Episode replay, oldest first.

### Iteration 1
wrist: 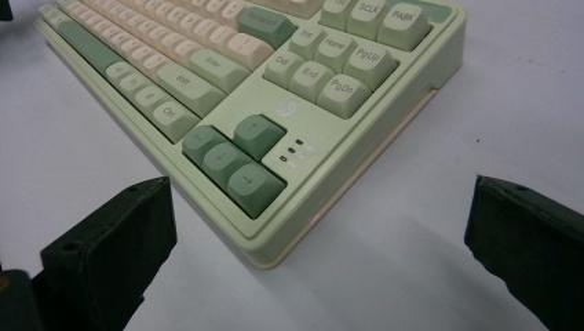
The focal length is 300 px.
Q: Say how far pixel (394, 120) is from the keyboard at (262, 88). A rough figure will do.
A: 7 centimeters.
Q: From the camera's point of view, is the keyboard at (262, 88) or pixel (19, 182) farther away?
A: Pixel (19, 182).
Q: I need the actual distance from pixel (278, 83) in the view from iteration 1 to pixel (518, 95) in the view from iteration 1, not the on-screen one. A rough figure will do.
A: 12 centimeters.

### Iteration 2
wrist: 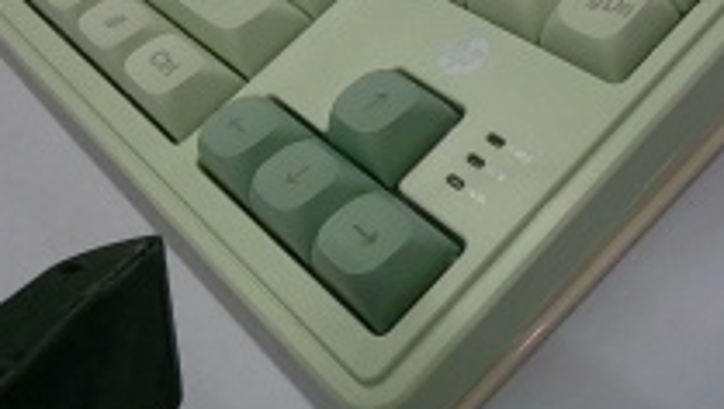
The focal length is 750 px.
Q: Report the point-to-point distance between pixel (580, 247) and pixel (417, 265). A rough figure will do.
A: 3 centimeters.
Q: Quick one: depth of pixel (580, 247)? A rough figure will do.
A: 12 centimeters.
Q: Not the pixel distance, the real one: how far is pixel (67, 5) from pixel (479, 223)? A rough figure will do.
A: 12 centimeters.
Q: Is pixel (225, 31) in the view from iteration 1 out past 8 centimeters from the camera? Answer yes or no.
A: Yes.
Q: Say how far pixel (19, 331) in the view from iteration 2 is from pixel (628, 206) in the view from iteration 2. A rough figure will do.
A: 9 centimeters.

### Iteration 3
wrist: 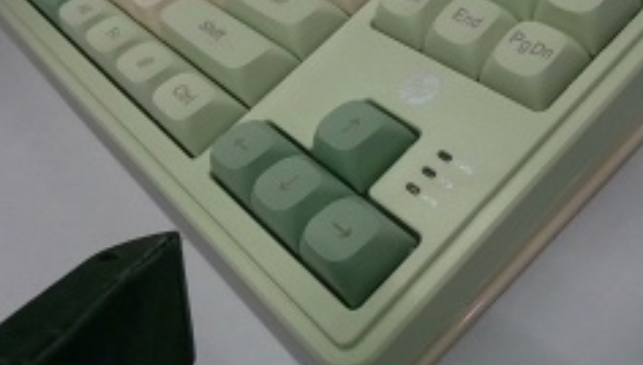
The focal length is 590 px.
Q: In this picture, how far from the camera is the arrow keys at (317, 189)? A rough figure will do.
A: 12 centimeters.
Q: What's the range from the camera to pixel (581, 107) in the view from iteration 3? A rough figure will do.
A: 12 centimeters.

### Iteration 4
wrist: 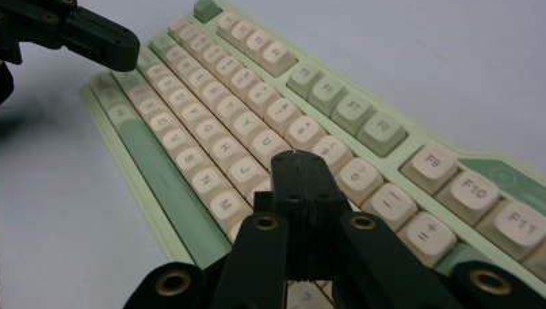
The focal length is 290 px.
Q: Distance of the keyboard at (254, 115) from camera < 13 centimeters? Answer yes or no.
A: No.

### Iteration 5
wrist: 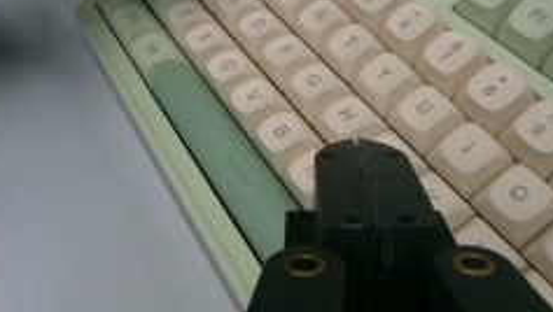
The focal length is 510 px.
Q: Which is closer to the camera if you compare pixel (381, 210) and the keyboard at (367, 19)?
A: Pixel (381, 210).

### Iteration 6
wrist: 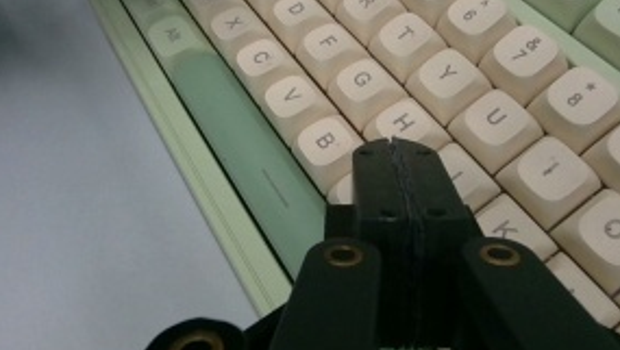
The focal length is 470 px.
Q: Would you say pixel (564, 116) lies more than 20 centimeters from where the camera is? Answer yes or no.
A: No.
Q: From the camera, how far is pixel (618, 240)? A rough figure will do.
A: 10 centimeters.
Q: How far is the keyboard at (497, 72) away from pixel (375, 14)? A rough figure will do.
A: 4 centimeters.
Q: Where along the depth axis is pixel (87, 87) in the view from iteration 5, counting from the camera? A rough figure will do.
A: 24 centimeters.
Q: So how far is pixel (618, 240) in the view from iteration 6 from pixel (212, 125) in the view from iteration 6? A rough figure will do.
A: 11 centimeters.
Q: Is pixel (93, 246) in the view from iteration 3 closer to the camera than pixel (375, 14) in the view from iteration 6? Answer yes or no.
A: No.
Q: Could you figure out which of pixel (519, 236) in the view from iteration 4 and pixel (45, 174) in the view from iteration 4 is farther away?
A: Pixel (45, 174) in the view from iteration 4.
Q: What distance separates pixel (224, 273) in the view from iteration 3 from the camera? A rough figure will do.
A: 15 centimeters.
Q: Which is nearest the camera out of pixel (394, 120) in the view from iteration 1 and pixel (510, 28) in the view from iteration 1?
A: Pixel (394, 120) in the view from iteration 1.
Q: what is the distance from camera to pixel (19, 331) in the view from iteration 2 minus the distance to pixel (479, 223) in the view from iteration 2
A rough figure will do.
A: -4 centimeters.
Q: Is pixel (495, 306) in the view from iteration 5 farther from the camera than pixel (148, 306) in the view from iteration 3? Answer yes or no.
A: No.
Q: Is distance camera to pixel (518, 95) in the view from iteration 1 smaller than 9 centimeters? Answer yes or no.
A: No.
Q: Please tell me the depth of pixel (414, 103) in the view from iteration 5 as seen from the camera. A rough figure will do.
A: 15 centimeters.
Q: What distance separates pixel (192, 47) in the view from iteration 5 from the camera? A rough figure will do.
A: 19 centimeters.
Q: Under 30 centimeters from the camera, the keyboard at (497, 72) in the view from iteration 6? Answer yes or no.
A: Yes.
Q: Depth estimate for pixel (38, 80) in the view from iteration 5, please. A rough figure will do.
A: 25 centimeters.
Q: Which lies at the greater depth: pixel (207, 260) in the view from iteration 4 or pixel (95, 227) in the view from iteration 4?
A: Pixel (95, 227) in the view from iteration 4.
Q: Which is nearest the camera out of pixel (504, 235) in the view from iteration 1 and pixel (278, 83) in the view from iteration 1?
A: Pixel (504, 235) in the view from iteration 1.
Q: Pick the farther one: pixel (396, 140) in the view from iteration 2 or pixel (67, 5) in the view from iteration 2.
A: Pixel (67, 5) in the view from iteration 2.
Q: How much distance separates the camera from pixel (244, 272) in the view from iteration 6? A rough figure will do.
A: 12 centimeters.
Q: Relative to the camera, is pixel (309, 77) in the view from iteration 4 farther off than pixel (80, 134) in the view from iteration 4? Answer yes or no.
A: No.
